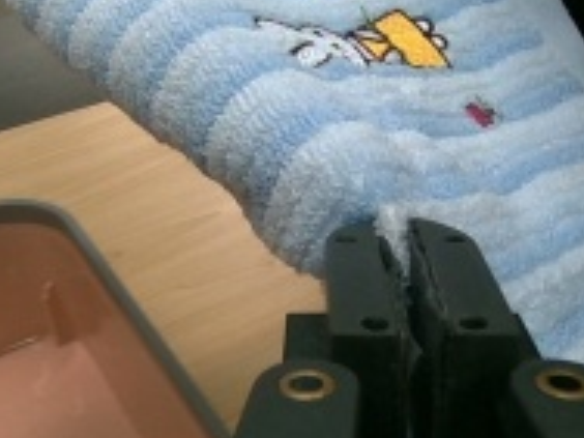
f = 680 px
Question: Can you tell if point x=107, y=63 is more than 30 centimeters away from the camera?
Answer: no

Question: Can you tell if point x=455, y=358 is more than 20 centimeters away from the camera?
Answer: no

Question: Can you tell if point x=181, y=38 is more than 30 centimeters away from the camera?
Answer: no

